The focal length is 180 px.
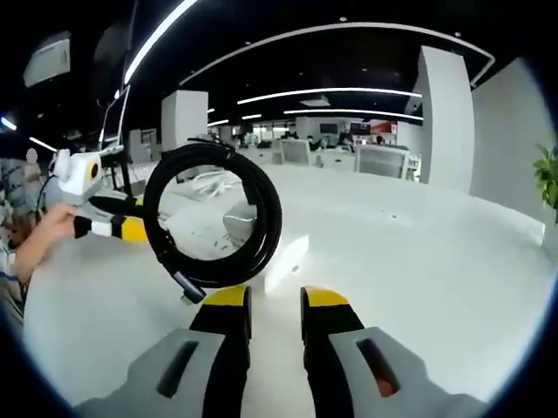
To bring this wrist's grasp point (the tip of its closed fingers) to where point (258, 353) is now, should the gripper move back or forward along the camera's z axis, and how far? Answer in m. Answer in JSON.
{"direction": "back", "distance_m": 0.028}

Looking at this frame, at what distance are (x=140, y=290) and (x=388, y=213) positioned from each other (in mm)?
431

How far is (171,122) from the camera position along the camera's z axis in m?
3.872

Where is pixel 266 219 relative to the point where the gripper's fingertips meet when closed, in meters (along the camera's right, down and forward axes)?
(-0.019, -0.048, 0.001)

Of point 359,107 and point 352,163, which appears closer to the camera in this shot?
point 352,163

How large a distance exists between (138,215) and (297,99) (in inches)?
212.68

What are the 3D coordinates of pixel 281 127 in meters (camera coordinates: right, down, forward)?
(0.091, -2.328, 4.932)

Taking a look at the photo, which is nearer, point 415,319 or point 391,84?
point 415,319

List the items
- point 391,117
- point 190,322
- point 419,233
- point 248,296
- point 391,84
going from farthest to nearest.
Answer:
point 391,117, point 391,84, point 419,233, point 190,322, point 248,296

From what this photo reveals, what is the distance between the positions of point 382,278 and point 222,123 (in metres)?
5.966

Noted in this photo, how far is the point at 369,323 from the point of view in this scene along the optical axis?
0.386 feet

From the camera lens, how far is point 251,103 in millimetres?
4833

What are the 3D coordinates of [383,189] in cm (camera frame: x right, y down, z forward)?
(34.2, -6.3, 53.1)

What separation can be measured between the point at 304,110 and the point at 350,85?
60.96 inches

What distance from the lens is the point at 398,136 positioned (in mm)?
4074

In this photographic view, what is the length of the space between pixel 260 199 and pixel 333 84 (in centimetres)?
478.5

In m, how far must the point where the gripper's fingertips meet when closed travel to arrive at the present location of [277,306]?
0.036

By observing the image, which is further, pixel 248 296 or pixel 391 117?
pixel 391 117

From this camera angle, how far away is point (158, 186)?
102 millimetres

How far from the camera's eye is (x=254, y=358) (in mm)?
95

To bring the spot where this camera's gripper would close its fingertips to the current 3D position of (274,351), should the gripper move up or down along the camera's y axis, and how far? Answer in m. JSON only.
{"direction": "down", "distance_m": 0.045}

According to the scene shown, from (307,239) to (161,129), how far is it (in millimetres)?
5653

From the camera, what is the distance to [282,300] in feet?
0.495

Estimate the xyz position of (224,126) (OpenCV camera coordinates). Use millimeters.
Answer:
(-1645, -2533, 5130)

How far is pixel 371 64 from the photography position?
2.364 metres

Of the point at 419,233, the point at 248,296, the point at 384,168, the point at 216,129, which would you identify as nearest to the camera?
the point at 248,296

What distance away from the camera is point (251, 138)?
15.207 ft
